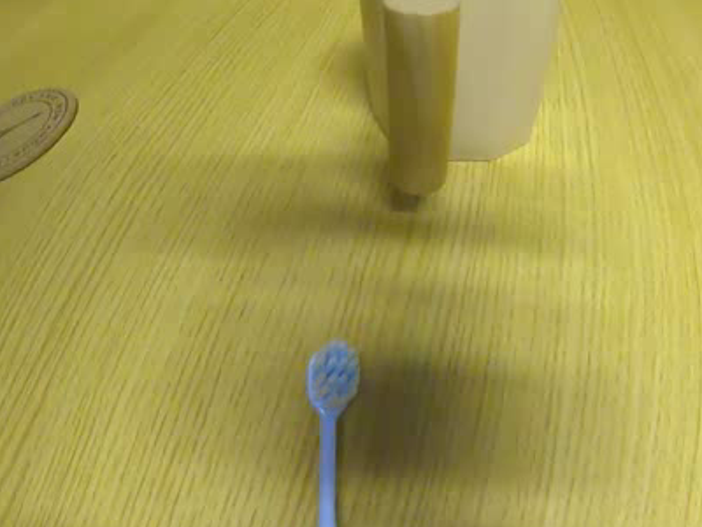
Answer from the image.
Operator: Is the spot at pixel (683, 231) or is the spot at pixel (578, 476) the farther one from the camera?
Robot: spot at pixel (683, 231)
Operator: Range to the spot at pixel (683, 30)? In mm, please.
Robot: 314
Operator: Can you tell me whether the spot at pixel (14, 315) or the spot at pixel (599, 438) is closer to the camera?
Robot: spot at pixel (599, 438)
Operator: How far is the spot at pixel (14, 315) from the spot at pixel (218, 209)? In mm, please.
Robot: 100
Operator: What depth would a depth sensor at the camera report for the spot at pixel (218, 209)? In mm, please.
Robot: 229
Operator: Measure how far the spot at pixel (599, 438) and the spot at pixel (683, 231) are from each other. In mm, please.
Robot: 109
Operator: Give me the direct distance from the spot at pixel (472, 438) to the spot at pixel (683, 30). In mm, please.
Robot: 355
